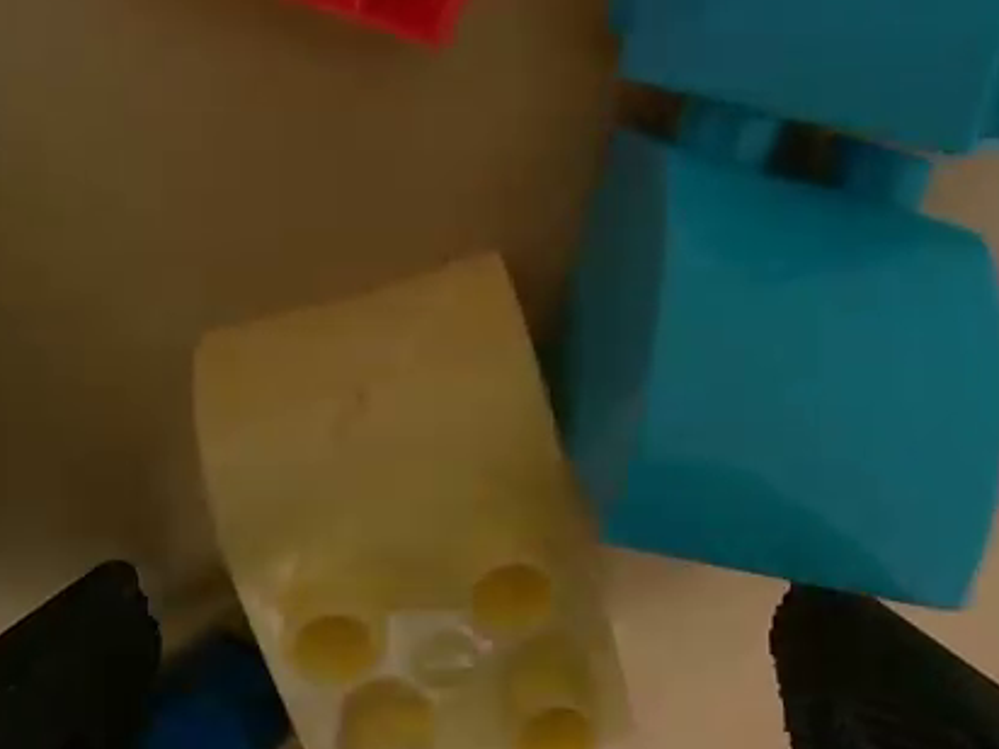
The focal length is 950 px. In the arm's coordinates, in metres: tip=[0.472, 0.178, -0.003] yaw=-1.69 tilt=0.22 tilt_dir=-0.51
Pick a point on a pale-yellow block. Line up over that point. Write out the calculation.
Pale-yellow block: at (413, 522)
Going straight down, the gripper lands at: (459, 619)
Error right in the picture ≈ -0.005 m
Error up in the picture ≈ 0.014 m
Picture right, in the arm's axes = (cos(yaw), sin(yaw)) = (cos(-1.69), sin(-1.69)) = (-0.119, -0.993)
Picture up, in the arm's axes = (-sin(yaw), cos(yaw)) = (0.993, -0.119)
Move = error right * picture right + error up * picture up = -0.005 * (-0.119, -0.993) + 0.014 * (0.993, -0.119) = (0.014, 0.003) m
New position = tip + move = (0.472, 0.178) + (0.014, 0.003) = (0.486, 0.181) m
Distance to move = sqrt(0.014^2 + 0.003^2) = 0.014 m
Lined up to begin with (within 0.02 m)? 0.014 < 0.02, so yes
